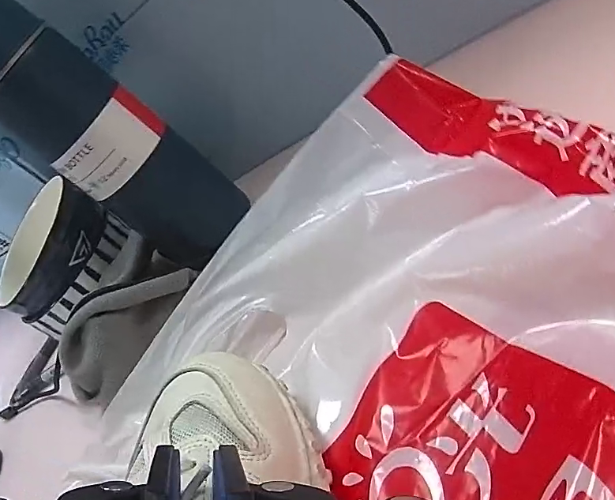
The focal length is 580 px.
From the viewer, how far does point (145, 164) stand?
33.6 cm

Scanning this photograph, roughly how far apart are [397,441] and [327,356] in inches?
2.31

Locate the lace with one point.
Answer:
(196, 479)

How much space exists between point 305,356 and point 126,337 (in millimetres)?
131

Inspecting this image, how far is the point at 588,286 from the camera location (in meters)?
0.17

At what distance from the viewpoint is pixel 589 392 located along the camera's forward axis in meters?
0.16

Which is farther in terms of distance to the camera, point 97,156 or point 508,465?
point 97,156

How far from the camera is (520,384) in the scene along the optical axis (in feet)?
0.59

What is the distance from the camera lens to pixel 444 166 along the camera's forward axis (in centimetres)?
24.1

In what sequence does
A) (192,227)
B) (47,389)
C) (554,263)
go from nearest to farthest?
(554,263) → (192,227) → (47,389)

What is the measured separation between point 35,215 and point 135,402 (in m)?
0.25

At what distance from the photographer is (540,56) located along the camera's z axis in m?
0.29

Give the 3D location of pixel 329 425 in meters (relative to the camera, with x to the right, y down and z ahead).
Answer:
(0.010, 0.068, 0.227)

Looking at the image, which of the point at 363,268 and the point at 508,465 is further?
the point at 363,268

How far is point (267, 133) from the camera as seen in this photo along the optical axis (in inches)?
15.84

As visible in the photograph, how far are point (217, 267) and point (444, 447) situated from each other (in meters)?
0.14

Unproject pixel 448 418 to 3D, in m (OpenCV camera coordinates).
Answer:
(0.050, 0.056, 0.193)

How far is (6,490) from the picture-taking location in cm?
38.2
